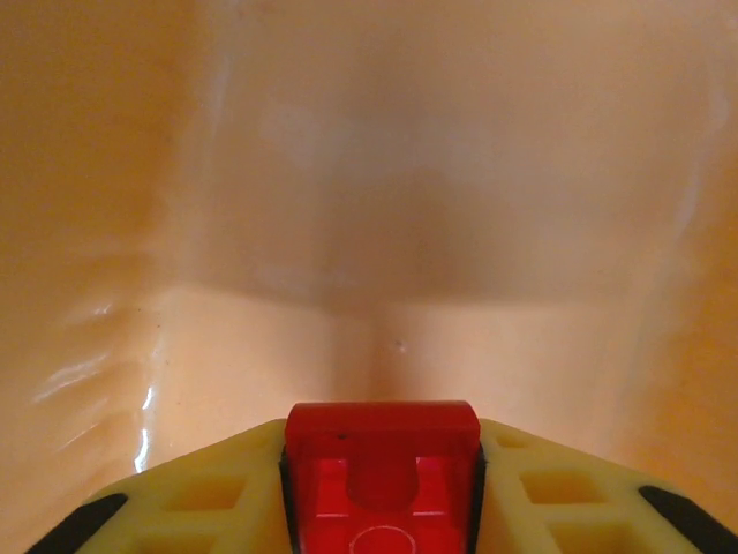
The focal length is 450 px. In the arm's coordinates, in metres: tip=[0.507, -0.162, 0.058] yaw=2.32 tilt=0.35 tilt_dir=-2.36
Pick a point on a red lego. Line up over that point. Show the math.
Red lego: pixel (383, 444)
Where the gripper would land: (381, 442)
Offset right in the picture: about 0.000 m
Offset up in the picture: about 0.008 m
Picture right, in the arm's axes = (cos(yaw), sin(yaw)) = (cos(2.32), sin(2.32)) = (-0.681, 0.732)
Picture up, in the arm's axes = (-sin(yaw), cos(yaw)) = (-0.732, -0.681)
Move = offset right * picture right + offset up * picture up = 0.000 * (-0.681, 0.732) + 0.008 * (-0.732, -0.681) = (-0.006, -0.005) m
Target = tip + move = (0.507, -0.162) + (-0.006, -0.005) = (0.501, -0.167) m
Distance to move = sqrt((-0.006)^2 + (-0.005)^2) = 0.008 m
Lined up before the move (within 0.02 m)? 0.008 < 0.02, so yes
